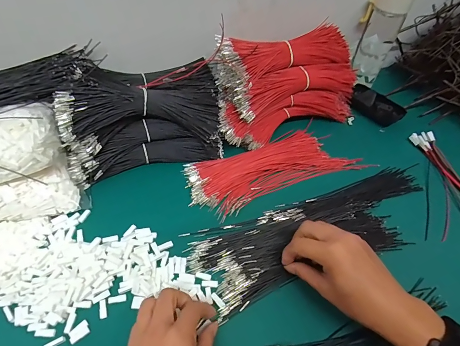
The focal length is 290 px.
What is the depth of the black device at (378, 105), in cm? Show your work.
Opposite edges: (353, 87), (403, 117)
Physical size ≈ 11.1 cm
Size in the image = √((403 − 353)² + (117 − 87)²) = 58 px
Depth = focal length × physical size ÷ size in the image = 290 × 11.1 ÷ 58 = 55.5 cm
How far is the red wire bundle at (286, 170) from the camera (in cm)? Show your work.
Opposite edges: (191, 205), (346, 159)
Physical size ≈ 25.7 cm
Size in the image = √((346 − 191)² + (205 − 159)²) = 162 px
Depth = focal length × physical size ÷ size in the image = 290 × 25.7 ÷ 162 = 46.0 cm
